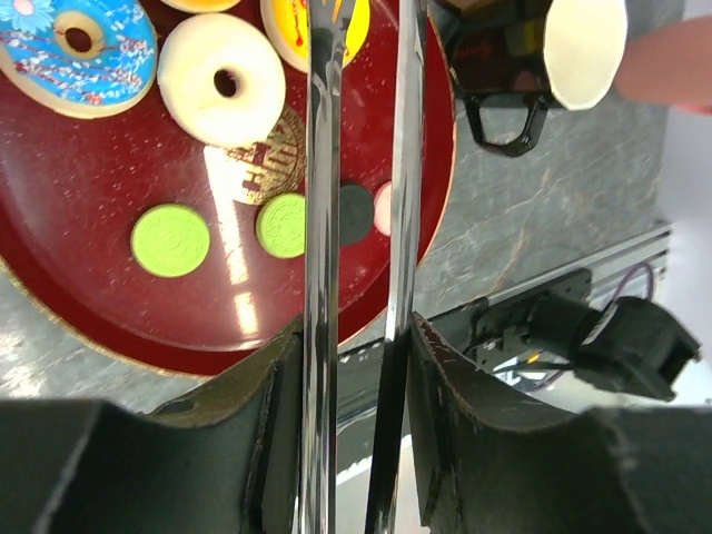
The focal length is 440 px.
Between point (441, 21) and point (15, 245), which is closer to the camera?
point (15, 245)

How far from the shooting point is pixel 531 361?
0.51 metres

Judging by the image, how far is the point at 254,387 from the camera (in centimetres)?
8.5

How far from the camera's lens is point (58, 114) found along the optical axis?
0.22 meters

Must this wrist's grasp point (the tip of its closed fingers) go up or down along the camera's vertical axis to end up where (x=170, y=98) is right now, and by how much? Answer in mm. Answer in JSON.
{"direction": "up", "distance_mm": 108}

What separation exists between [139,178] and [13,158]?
5.8cm

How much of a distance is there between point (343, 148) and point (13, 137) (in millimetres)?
190

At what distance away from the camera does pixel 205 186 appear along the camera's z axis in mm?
271

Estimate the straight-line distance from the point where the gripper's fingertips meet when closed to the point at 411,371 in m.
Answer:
0.03

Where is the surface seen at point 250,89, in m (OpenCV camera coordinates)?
(-0.062, -0.100, 0.242)

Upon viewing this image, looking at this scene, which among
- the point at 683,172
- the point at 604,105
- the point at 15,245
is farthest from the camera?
the point at 683,172

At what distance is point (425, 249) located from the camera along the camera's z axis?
352 mm

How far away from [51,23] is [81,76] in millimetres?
23

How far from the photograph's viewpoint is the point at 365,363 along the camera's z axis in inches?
15.12

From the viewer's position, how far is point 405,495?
45.9 cm

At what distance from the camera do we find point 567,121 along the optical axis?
1.483 feet

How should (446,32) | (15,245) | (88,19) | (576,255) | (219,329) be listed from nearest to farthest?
(88,19)
(15,245)
(219,329)
(446,32)
(576,255)

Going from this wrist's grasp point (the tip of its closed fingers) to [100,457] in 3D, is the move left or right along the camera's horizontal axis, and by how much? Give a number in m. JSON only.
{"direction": "left", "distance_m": 0.019}

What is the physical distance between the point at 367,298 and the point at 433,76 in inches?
6.98

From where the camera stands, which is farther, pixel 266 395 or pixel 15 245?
pixel 15 245

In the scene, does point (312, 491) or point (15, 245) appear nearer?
point (312, 491)

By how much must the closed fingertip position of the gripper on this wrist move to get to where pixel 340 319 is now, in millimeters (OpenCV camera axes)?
(-15, 21, 197)

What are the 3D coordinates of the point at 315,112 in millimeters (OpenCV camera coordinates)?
(-12, -41, 115)

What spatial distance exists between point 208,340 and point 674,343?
1.283 feet

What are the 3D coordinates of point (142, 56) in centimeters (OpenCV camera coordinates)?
(-10.7, -10.4, 21.1)

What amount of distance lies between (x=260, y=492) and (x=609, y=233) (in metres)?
0.59

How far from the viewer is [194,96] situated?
22.7 cm
